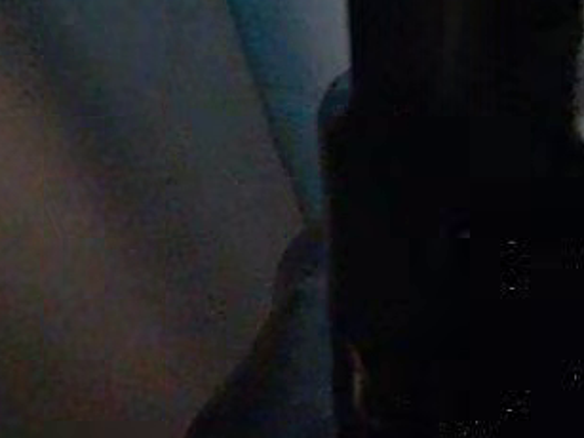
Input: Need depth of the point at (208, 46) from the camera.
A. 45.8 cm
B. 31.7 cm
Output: A
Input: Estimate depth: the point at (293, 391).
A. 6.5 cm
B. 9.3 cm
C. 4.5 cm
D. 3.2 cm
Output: A
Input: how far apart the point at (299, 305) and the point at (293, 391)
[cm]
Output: 1.1 cm.
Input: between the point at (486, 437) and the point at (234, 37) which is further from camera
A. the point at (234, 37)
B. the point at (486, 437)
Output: A
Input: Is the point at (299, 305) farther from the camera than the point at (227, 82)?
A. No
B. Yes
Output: A
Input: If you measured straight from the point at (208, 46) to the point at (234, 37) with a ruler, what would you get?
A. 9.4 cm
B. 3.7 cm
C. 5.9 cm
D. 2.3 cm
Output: D
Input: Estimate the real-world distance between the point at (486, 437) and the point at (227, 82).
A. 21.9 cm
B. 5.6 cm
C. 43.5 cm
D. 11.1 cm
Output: C
